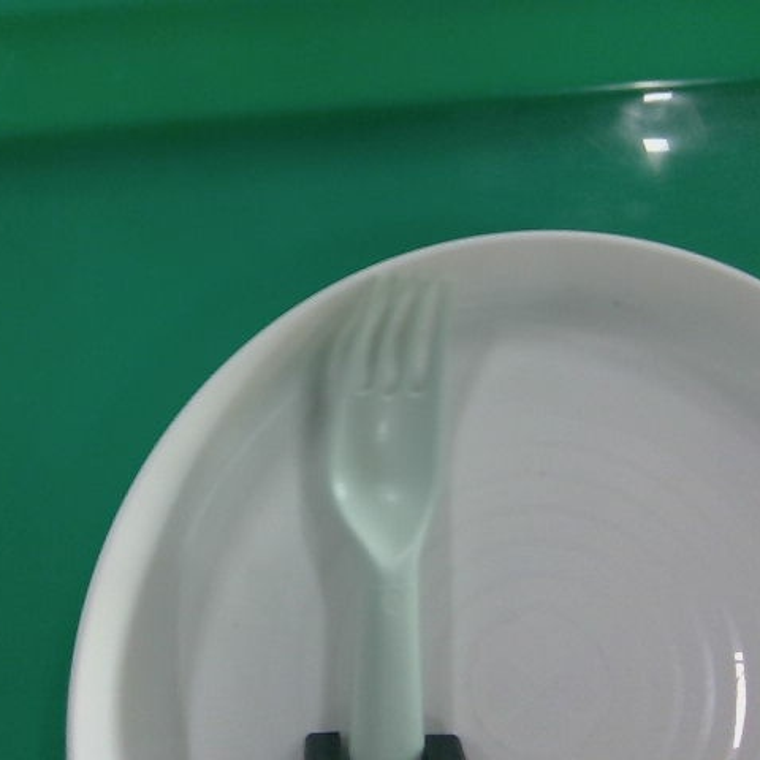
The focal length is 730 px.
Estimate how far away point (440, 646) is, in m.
0.149
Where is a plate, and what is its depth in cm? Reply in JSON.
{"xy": [632, 554], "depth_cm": 15.3}
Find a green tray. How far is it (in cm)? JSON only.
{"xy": [83, 193], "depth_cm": 16.7}
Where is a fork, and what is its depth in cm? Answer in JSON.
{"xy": [385, 372], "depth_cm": 15.3}
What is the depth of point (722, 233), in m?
0.170
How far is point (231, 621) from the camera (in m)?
0.149
